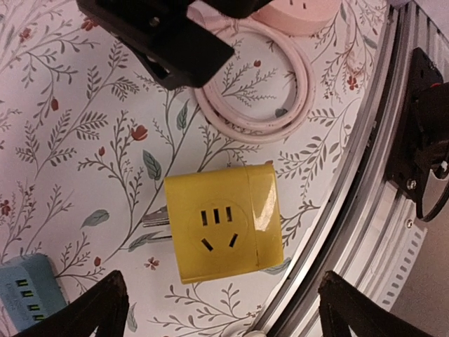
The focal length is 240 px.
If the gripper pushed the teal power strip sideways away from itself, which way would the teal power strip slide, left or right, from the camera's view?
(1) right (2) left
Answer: 2
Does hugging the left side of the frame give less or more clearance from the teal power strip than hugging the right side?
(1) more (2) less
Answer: 2
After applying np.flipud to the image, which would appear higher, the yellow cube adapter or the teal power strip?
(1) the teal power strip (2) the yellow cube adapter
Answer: 1
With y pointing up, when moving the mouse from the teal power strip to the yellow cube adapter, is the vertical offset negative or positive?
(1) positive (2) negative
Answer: 1
